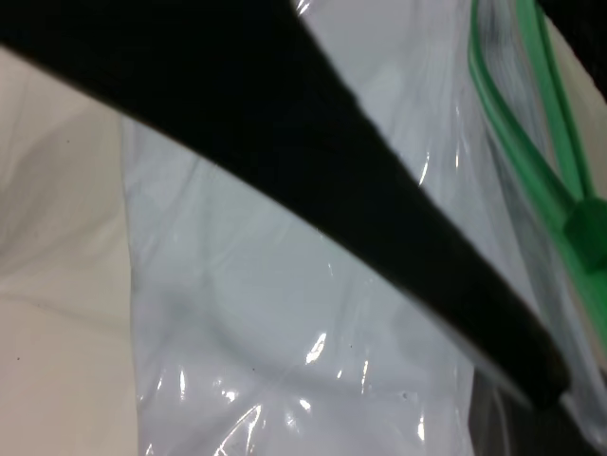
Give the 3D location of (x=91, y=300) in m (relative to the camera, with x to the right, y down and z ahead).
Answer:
(-0.114, 0.038, 0.321)

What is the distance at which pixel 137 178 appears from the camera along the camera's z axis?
337 mm

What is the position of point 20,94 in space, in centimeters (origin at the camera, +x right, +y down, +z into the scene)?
(-22.4, -11.1, 46.9)

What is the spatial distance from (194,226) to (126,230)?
55 millimetres

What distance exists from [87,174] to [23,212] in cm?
6.7

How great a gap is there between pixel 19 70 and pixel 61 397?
306 millimetres

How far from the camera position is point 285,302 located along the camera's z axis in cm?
24.0

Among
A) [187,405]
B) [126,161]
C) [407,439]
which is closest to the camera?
[407,439]

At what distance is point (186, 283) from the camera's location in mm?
281

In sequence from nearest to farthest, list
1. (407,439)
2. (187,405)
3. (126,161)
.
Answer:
(407,439), (187,405), (126,161)

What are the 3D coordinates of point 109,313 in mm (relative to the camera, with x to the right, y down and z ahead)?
(-100, 43, 308)

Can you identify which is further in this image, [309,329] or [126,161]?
[126,161]

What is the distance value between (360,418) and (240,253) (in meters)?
0.10

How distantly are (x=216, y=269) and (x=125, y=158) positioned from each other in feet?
0.40

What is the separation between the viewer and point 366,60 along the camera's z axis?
265 millimetres

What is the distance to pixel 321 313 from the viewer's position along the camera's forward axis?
228 mm

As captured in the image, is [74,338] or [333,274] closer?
[333,274]

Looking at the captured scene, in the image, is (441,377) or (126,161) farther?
(126,161)

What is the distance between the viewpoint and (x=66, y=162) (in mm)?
388

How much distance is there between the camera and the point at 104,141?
371mm

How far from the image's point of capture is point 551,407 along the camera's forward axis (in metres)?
0.10

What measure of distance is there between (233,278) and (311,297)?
0.153 feet

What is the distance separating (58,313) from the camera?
13.20 inches
